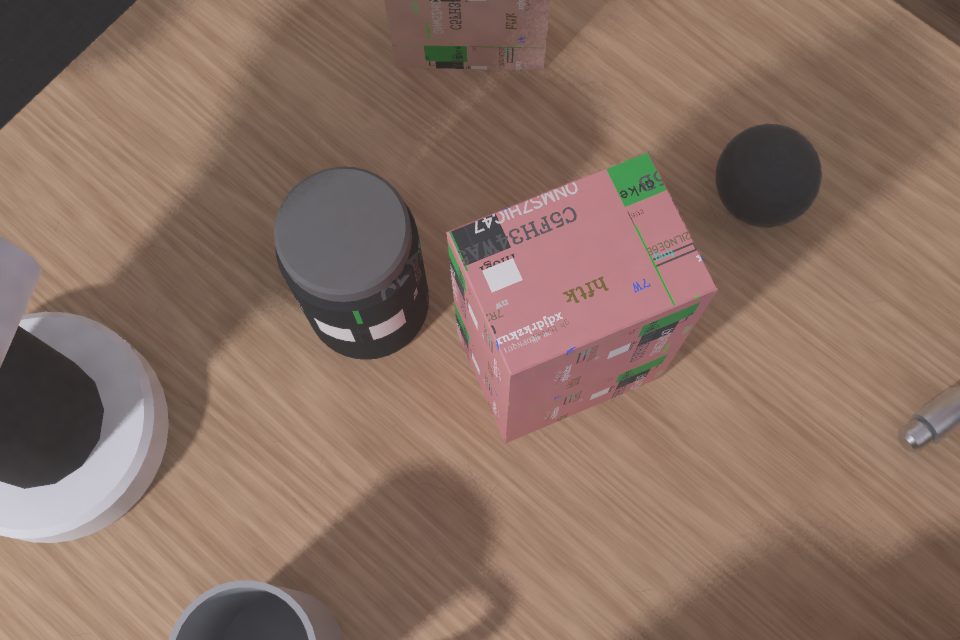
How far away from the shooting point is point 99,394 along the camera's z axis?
1.911 feet

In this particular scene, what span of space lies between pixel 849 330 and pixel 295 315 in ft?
1.01

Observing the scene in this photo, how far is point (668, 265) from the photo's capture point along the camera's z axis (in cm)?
46.2

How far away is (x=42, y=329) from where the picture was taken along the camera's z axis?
59.2cm

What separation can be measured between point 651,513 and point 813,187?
194mm

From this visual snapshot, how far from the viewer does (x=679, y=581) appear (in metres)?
0.59

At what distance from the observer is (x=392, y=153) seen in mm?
655

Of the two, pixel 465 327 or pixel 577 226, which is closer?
pixel 577 226

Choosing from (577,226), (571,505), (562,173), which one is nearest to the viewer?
(577,226)

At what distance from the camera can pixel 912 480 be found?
1.973 ft

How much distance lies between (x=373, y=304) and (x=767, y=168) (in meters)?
0.22

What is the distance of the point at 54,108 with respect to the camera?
0.67 metres

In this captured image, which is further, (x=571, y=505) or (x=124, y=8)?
(x=124, y=8)

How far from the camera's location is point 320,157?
655mm

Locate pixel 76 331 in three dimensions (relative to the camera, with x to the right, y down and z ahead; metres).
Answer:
(-0.212, 0.006, 0.592)

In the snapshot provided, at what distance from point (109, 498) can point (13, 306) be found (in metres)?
0.17

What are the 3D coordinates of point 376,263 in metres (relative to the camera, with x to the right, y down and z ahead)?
(-0.047, -0.026, 0.510)
